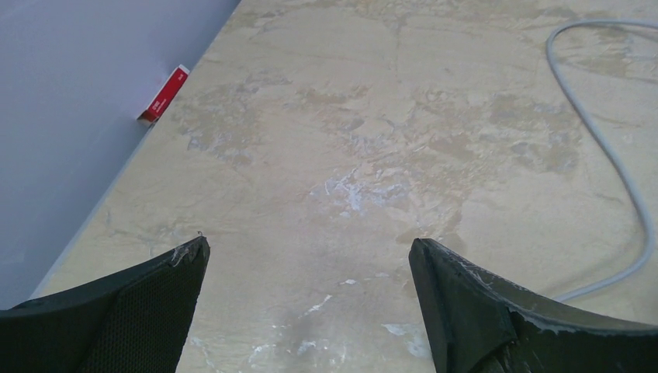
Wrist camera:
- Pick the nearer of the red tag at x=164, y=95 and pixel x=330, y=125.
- Pixel x=330, y=125
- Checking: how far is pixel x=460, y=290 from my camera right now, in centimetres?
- 10.5 cm
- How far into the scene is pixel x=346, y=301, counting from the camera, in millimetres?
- 226 mm
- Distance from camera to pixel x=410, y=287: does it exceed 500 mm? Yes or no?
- No
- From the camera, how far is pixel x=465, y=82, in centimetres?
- 32.0 cm
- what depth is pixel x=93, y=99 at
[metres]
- 0.322 m
